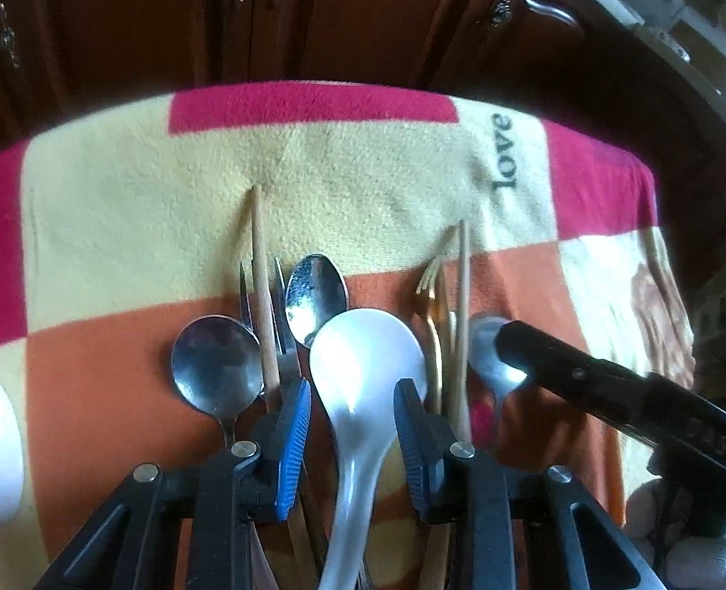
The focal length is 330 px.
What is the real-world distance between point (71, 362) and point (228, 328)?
90mm

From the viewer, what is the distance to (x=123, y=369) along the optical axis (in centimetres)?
11.9

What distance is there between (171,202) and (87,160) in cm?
5.7

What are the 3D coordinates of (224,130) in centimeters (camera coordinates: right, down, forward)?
(-6.7, -8.2, 13.7)

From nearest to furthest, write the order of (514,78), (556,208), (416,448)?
(416,448), (556,208), (514,78)

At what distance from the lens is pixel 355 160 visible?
0.534 ft

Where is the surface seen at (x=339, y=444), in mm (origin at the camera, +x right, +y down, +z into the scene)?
(-9, 60, 122)

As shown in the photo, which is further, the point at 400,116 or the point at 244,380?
the point at 400,116

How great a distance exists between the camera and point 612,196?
244mm

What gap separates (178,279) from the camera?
0.455 feet

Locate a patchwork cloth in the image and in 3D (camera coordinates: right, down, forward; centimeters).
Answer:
[355, 174], at (-0.4, -6.3, 16.4)

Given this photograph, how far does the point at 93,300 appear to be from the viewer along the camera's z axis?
122mm

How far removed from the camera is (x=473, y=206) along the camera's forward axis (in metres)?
0.189

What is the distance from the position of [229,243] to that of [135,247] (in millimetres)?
49

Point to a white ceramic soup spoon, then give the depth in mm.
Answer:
(360, 378), 139 mm

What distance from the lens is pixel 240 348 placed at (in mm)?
124

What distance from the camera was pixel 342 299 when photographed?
0.152 meters

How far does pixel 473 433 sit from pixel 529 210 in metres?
0.153
